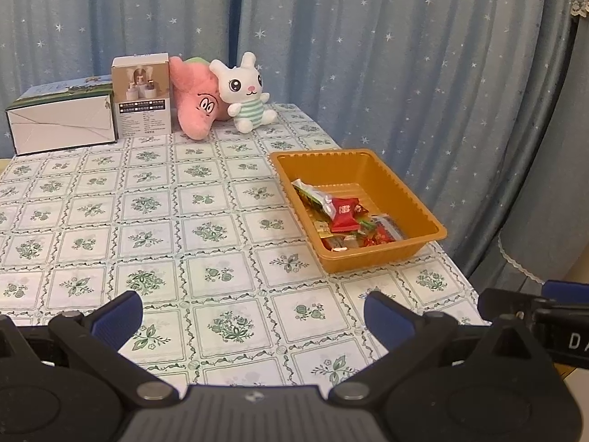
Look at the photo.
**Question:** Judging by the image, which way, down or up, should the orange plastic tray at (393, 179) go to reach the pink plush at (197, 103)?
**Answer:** Up.

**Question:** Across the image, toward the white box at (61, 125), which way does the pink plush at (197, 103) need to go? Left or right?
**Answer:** Left.

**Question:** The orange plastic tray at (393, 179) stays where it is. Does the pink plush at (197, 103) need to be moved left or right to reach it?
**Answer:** Right.

